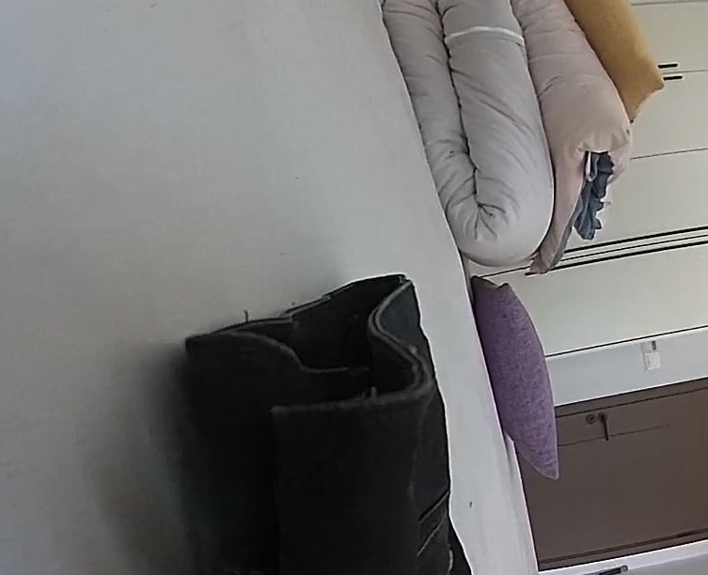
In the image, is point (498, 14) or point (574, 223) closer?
point (498, 14)

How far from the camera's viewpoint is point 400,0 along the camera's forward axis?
107.2 centimetres

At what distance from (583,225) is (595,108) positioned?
0.414 metres

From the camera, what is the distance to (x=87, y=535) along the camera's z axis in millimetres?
87

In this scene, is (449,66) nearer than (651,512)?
Yes

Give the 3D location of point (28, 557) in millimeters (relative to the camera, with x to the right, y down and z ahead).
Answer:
(-52, 40, 73)

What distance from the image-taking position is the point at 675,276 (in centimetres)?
225.9

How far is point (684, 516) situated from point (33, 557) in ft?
10.819

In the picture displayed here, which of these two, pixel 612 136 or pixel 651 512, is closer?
pixel 612 136

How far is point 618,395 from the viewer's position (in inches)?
107.91

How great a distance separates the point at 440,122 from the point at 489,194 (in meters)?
0.168

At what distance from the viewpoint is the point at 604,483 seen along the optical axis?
272.0 centimetres

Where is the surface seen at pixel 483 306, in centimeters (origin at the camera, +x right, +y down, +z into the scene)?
(26.0, 3.3, 114.7)

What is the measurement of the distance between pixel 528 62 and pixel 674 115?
174.9 cm

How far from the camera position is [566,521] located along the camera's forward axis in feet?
8.998

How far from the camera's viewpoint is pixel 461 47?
1.011 m

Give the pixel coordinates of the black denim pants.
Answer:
(336, 539)

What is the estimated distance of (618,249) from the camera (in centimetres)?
233.1
